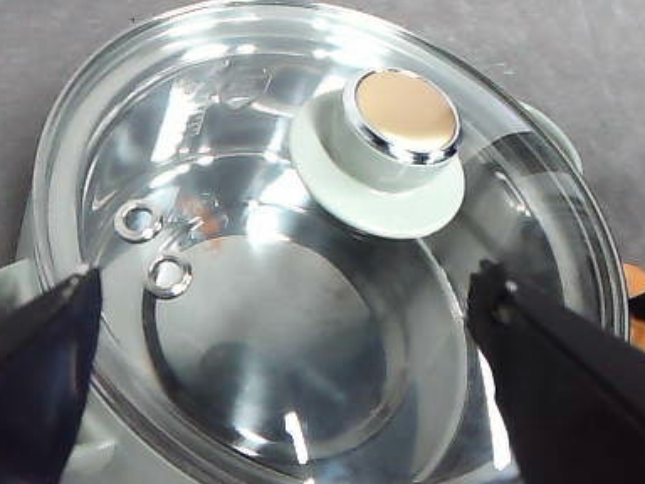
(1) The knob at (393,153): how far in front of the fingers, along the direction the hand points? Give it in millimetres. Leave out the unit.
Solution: 123
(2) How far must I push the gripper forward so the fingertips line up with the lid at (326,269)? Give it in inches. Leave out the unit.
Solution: 9.7
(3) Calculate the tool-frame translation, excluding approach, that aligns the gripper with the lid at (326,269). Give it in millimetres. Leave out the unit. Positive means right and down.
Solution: 21, 141
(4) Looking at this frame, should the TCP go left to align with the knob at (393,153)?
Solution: No
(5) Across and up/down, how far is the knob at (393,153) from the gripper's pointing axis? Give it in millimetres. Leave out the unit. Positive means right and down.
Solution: 36, 24
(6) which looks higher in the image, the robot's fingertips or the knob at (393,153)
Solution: The knob at (393,153)
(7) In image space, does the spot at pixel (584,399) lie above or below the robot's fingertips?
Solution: Below
